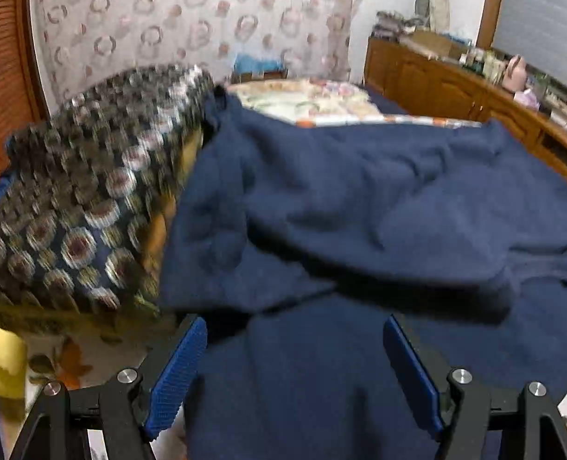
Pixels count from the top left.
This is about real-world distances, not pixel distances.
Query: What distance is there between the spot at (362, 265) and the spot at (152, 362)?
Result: approximately 0.120 m
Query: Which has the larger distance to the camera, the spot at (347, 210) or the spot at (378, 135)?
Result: the spot at (378, 135)
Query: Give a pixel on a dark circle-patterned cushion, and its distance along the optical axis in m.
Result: (70, 214), 0.101 m
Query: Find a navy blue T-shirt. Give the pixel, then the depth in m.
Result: (371, 214), 0.189 m
